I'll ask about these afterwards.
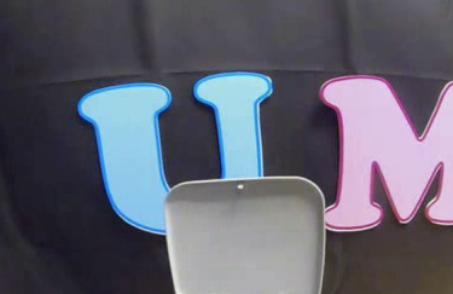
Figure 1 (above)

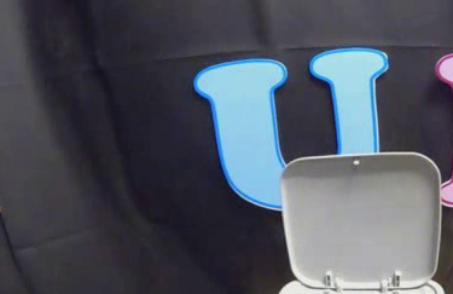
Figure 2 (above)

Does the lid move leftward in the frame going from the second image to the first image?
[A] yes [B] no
[A]
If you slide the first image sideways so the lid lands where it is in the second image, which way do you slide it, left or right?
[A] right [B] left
[A]
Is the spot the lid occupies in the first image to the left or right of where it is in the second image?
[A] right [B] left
[B]
